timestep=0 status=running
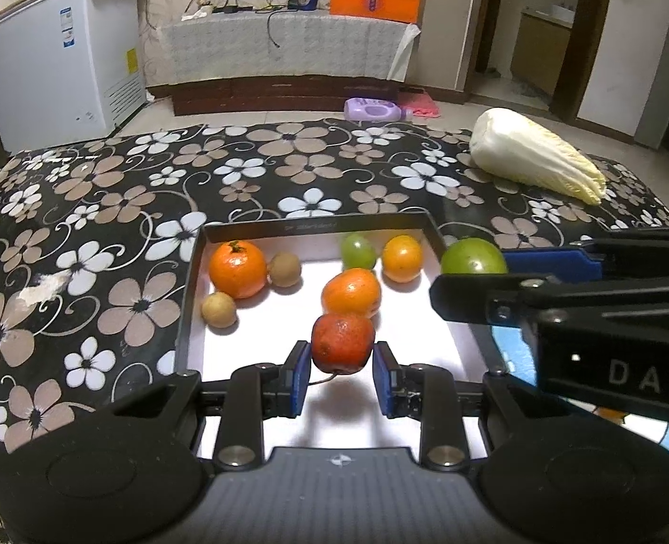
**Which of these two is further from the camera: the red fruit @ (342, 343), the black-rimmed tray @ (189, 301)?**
The more distant is the black-rimmed tray.

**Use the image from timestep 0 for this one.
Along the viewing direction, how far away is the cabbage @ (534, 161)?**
I'd say 0.365m.

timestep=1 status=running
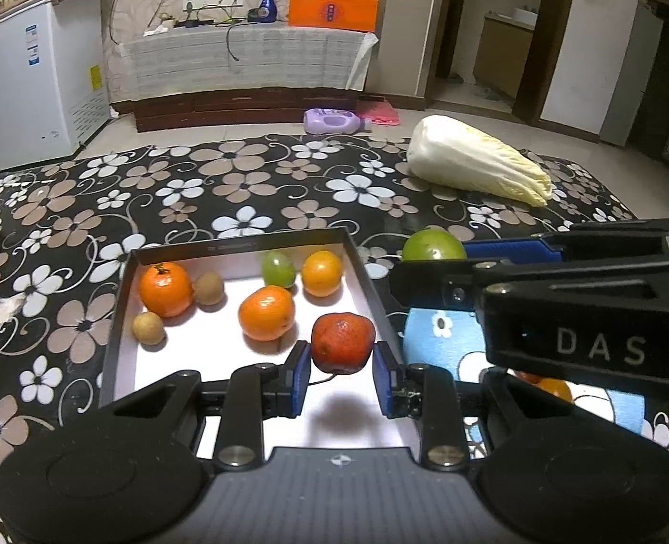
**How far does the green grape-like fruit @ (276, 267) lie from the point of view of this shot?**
0.266m.

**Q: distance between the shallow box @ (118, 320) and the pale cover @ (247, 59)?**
roughly 1.603m

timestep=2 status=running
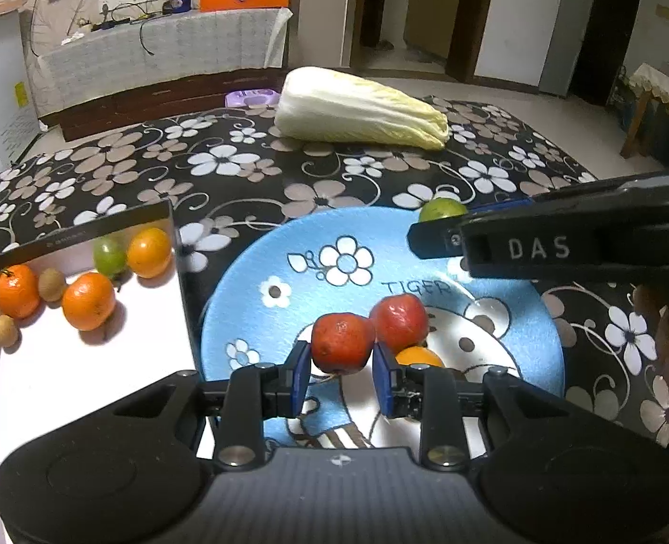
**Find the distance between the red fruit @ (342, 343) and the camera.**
Approximately 0.148m.

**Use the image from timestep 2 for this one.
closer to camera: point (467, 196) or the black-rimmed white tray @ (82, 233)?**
The black-rimmed white tray @ (82, 233) is the nearer one.

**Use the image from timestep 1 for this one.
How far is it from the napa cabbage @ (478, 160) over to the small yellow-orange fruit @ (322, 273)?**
Just about 0.257m.

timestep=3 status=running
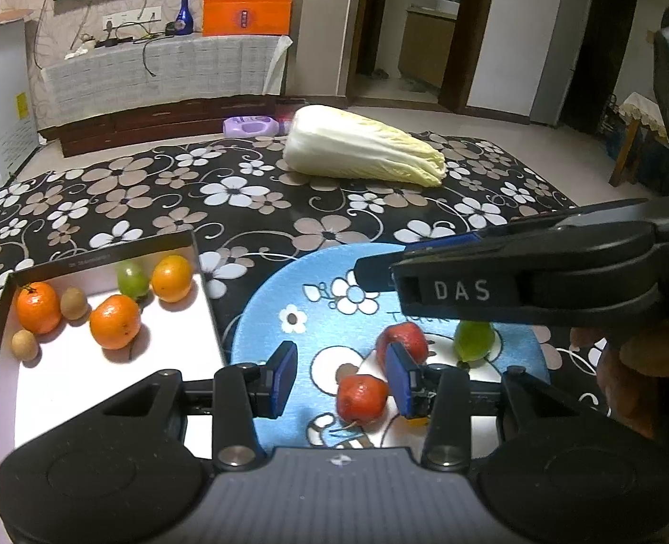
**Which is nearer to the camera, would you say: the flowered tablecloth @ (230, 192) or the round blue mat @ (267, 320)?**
The round blue mat.

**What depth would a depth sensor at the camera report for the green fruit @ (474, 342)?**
Estimated at 0.229m.

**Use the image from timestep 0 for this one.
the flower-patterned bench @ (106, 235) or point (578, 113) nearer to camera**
That would be the flower-patterned bench @ (106, 235).

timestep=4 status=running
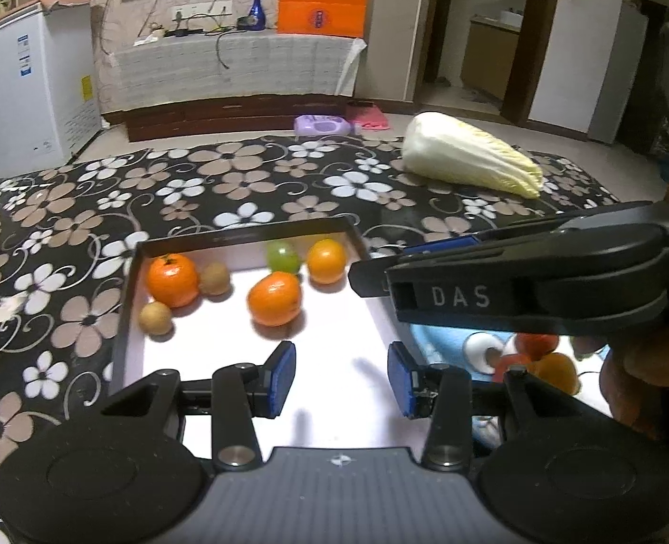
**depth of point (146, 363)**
It's about 0.217m away.

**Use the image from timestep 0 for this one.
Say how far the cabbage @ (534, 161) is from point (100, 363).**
Estimated: 0.478m.

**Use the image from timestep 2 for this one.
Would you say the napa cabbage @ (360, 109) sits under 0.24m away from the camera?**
Nope.

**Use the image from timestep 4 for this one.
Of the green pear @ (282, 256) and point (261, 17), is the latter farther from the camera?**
Yep.

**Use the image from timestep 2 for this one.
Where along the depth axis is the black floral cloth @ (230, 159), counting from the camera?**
Looks like 0.362m.

